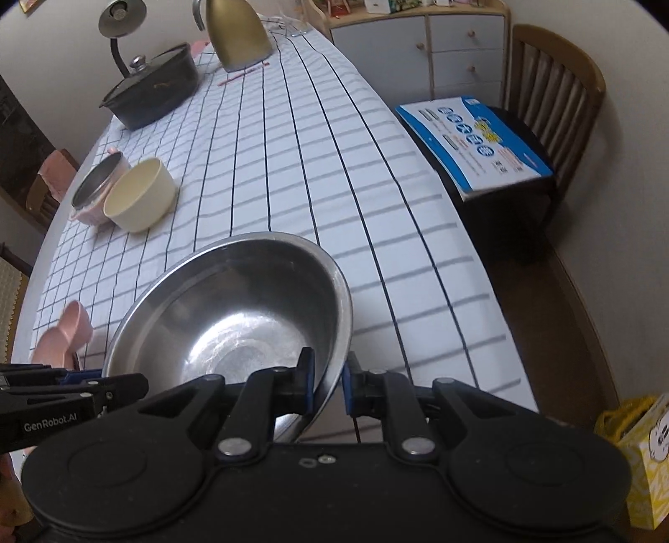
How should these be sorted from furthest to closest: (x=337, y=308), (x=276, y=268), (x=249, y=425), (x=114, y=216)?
(x=114, y=216) > (x=276, y=268) > (x=337, y=308) > (x=249, y=425)

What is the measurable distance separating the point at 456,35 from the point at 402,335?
3.150 feet

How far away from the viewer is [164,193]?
1.198 feet

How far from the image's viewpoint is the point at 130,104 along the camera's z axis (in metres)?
0.528

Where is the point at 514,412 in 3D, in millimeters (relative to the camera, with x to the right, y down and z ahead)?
(47, 33, 64)

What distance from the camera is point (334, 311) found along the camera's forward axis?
0.489 feet

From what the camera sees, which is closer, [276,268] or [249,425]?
[249,425]

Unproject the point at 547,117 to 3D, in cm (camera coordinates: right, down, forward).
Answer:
(63.9, -49.0, 64.6)

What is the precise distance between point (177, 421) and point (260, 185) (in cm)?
34.0

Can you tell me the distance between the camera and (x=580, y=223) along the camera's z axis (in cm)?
71.0

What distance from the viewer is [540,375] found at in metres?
0.776

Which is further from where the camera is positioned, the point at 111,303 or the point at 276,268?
the point at 111,303

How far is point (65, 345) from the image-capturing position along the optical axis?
0.273 m

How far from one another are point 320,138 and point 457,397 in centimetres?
38.2

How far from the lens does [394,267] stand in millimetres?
265

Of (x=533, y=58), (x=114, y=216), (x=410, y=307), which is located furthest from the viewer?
(x=533, y=58)

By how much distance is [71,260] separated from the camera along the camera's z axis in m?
0.416

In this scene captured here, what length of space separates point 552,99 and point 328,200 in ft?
2.675

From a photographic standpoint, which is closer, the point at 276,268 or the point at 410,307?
the point at 276,268

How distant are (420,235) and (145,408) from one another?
0.844 ft

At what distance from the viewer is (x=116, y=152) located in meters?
0.412

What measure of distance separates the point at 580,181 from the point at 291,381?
983 millimetres

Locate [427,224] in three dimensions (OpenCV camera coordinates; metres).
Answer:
(0.092, -0.056, 0.278)
